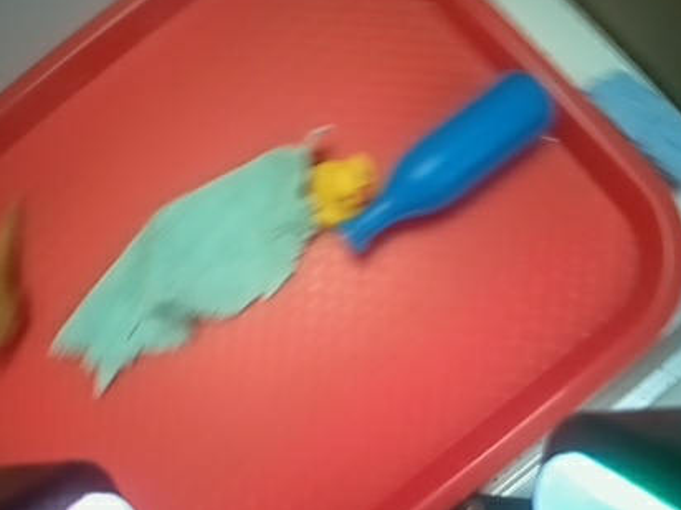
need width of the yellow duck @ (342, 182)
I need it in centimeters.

3.1 cm

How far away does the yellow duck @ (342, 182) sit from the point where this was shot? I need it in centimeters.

25.4 cm

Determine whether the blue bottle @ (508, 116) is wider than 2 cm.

Yes

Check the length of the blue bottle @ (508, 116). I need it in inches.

4.5 in

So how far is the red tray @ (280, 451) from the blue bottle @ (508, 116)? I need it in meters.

0.187 m

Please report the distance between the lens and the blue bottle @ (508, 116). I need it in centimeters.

24.6 cm

